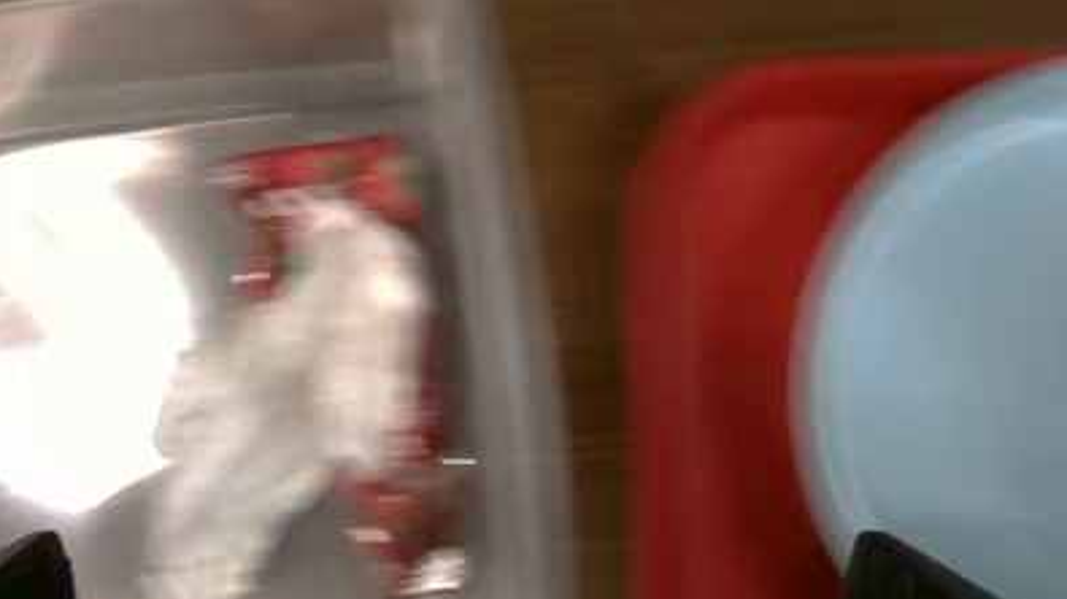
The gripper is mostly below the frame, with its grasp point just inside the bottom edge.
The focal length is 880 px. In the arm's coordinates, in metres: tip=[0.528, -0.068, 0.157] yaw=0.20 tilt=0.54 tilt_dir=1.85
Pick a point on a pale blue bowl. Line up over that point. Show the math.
Pale blue bowl: at (1062, 368)
Where the gripper would land: (488, 429)
Offset right in the image ≈ 0.165 m
Offset up in the image ≈ 0.018 m
Image right, in the arm's axes = (cos(yaw), sin(yaw)) = (cos(0.20), sin(0.20)) = (0.980, 0.199)
Image up, in the arm's axes = (-sin(yaw), cos(yaw)) = (-0.199, 0.980)
Move = offset right × image right + offset up × image up = 0.165 × (0.980, 0.199) + 0.018 × (-0.199, 0.980) = (0.158, 0.050) m
Target = tip + move = (0.528, -0.068) + (0.158, 0.050) = (0.686, -0.018) m
Distance to move = √(0.158² + 0.050²) = 0.166 m
Lined up to begin with (within 0.02 m)? 0.166 ≥ 0.02, so no
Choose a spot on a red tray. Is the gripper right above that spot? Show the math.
Red tray: at (763, 157)
Where the gripper would land: (488, 429)
Offset right in the image ≈ 0.080 m
Offset up in the image ≈ 0.079 m
Image right, in the arm's axes = (cos(yaw), sin(yaw)) = (cos(0.20), sin(0.20)) = (0.980, 0.199)
Image up, in the arm's axes = (-sin(yaw), cos(yaw)) = (-0.199, 0.980)
Move = offset right × image right + offset up × image up = 0.080 × (0.980, 0.199) + 0.079 × (-0.199, 0.980) = (0.063, 0.093) m
Target = tip + move = (0.528, -0.068) + (0.063, 0.093) = (0.591, 0.025) m
Distance to move = √(0.063² + 0.093²) = 0.112 m
Lined up (within 0.02 m)? 0.112 ≥ 0.02, so no
